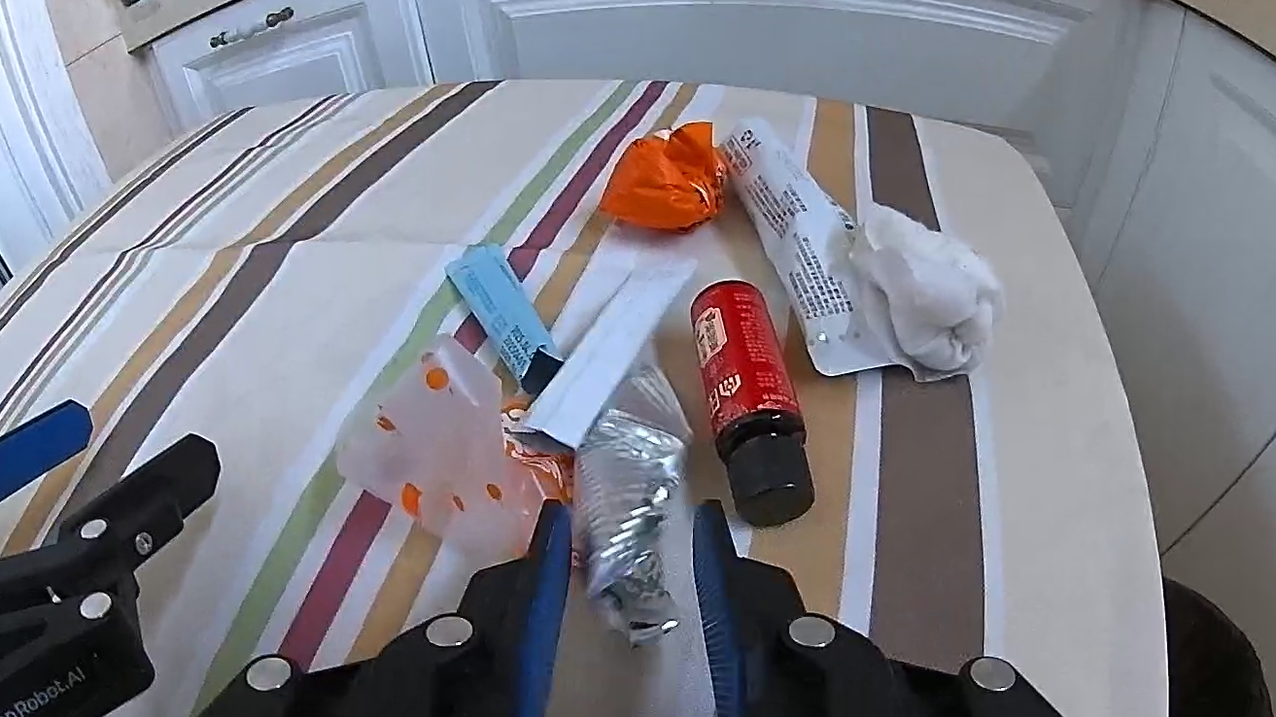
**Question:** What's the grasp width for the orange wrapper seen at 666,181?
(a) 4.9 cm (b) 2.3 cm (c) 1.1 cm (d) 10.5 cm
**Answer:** a

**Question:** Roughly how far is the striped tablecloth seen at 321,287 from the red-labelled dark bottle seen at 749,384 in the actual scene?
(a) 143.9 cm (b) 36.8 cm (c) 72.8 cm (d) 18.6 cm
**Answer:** d

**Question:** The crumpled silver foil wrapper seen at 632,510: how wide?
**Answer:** 2.3 cm.

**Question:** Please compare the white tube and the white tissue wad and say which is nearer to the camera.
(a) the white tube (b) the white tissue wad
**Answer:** b

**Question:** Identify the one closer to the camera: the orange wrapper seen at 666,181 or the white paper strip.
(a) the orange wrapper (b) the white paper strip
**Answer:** b

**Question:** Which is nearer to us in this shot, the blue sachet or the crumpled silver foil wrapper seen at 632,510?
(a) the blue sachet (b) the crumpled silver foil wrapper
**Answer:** b

